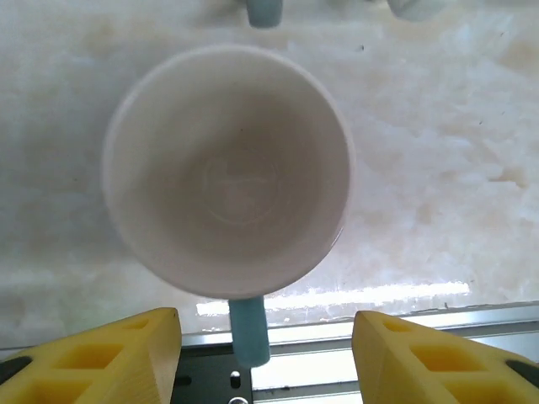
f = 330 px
For the teal mug and the thick handle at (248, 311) to be equally far from the camera by moving only the thick handle, should the thick handle go away from the camera or toward the camera?
Away from the camera.

Suppose a depth sensor's output is colored so far things are bright and near things are dark. Which of the teal mug or the thick handle shows up darker?
The thick handle.

